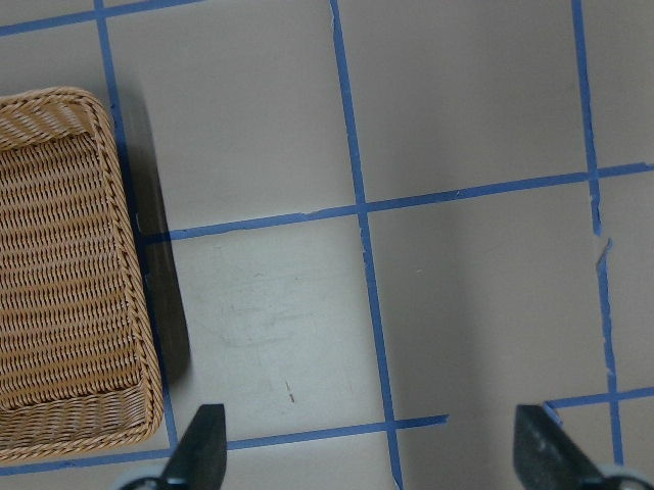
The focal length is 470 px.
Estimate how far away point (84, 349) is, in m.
0.503
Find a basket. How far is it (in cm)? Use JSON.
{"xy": [62, 256], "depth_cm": 49.5}
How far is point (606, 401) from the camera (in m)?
0.506
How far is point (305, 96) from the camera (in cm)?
48.7
